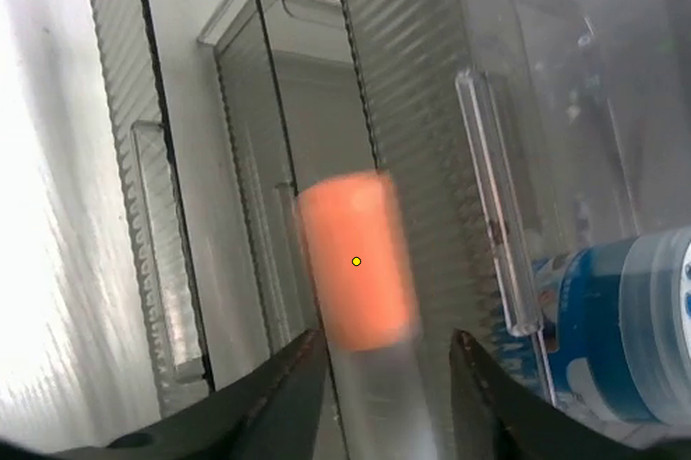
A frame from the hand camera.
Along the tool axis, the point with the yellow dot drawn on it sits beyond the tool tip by 13 mm.
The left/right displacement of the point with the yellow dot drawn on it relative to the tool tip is 8 mm left.
